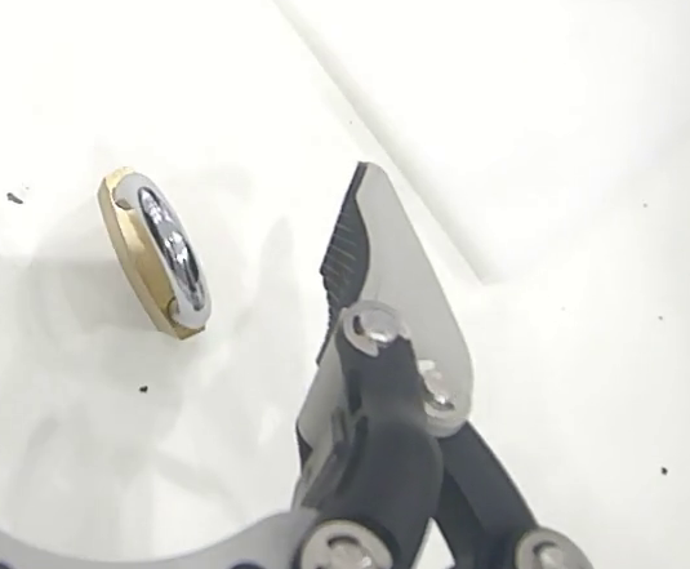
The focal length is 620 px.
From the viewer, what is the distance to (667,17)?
0.250 metres

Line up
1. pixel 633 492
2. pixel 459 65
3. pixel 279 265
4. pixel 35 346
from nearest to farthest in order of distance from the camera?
1. pixel 35 346
2. pixel 279 265
3. pixel 459 65
4. pixel 633 492

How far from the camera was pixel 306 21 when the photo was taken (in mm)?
195

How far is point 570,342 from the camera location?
0.766 feet

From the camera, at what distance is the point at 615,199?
0.790ft

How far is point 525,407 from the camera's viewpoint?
227 millimetres

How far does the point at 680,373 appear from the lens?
251mm

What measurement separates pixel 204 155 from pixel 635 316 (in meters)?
0.153

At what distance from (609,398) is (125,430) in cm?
15.6

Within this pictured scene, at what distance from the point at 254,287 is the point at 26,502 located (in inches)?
3.50

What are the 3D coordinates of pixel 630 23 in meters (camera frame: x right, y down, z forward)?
(0.100, -0.093, 0.243)

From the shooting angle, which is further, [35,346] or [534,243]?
[534,243]

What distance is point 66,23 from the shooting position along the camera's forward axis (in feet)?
0.537

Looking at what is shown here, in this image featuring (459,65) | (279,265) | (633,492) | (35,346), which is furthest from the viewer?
(633,492)

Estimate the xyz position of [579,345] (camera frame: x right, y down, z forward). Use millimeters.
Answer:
(72, 18, 235)

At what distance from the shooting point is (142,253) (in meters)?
0.143

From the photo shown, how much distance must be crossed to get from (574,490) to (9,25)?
228mm

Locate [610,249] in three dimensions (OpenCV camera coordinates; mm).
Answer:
(85, -13, 240)

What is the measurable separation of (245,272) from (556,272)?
0.103 metres

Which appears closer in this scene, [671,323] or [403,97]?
[403,97]

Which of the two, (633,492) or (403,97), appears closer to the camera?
(403,97)

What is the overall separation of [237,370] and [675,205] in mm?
163

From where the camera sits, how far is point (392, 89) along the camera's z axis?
0.207 m
